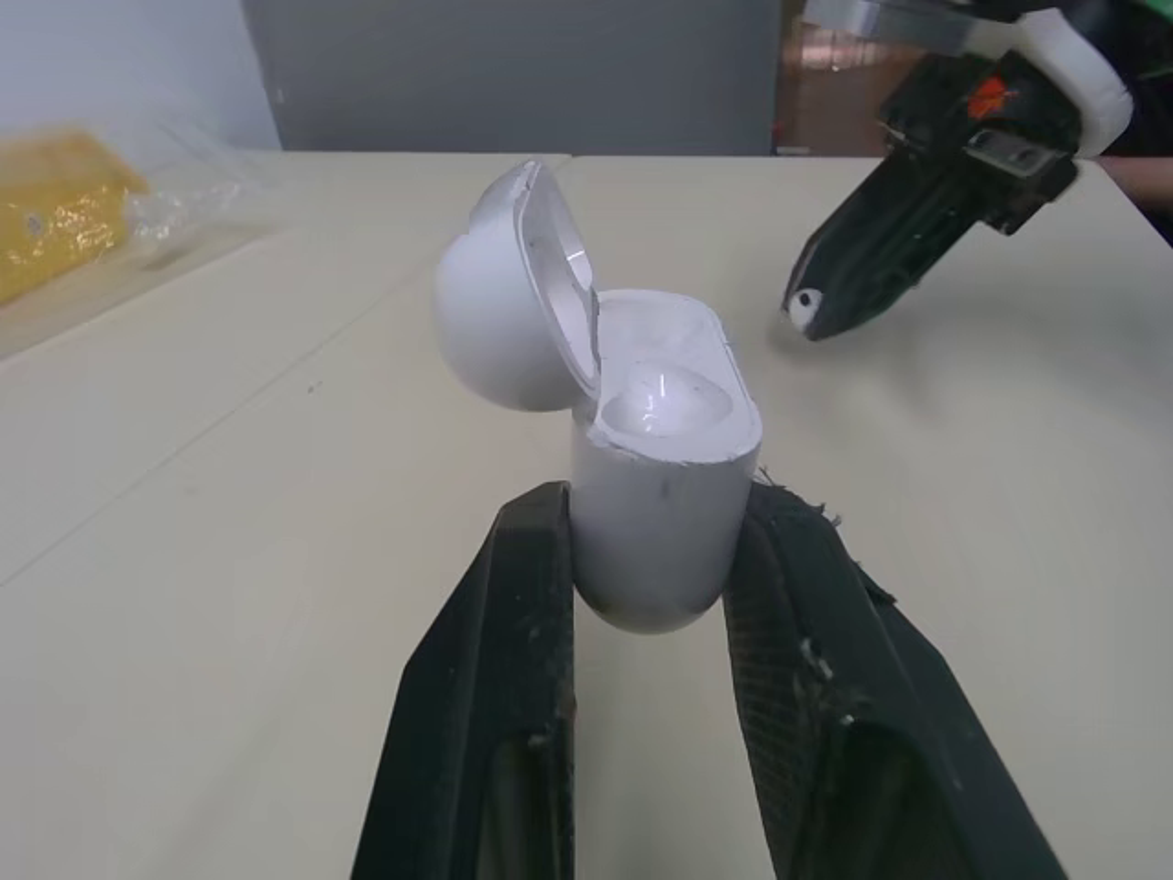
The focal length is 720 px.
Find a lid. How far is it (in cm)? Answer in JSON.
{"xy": [515, 307], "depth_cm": 7.0}
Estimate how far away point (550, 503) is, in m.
0.087
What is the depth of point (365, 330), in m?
0.351
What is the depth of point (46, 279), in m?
0.419
